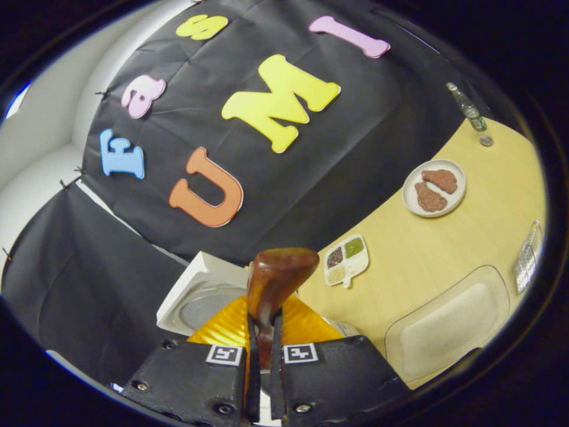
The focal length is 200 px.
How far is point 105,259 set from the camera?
1.946 ft

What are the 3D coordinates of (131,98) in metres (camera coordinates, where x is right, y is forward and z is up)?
(-0.695, 0.512, 0.643)

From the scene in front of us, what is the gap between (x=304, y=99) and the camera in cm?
53.8

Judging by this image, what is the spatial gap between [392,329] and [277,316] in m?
0.37

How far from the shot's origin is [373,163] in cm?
60.3

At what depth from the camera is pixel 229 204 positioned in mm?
745

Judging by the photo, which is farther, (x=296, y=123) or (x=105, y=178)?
(x=105, y=178)

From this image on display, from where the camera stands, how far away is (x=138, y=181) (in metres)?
0.70

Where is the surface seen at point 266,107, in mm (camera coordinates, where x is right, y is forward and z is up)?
(-50, 569, 420)

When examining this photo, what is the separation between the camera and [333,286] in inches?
21.52

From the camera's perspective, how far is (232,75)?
0.51m

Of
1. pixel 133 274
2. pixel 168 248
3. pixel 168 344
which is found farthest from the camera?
pixel 168 248

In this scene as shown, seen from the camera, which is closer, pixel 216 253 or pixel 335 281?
pixel 335 281

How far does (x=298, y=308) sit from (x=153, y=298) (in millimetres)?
934

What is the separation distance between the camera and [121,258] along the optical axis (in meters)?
0.62

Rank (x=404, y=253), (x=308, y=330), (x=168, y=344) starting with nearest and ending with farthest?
(x=168, y=344), (x=308, y=330), (x=404, y=253)

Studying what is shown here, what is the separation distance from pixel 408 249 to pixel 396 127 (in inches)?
18.19

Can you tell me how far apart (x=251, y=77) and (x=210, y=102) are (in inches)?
7.54

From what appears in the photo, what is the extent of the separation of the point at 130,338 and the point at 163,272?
671mm

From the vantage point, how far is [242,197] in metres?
0.73

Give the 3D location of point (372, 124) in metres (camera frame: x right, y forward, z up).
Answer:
(0.311, 0.536, 0.341)

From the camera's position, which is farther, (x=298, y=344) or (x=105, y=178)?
(x=105, y=178)

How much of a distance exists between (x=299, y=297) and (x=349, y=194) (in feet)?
1.51
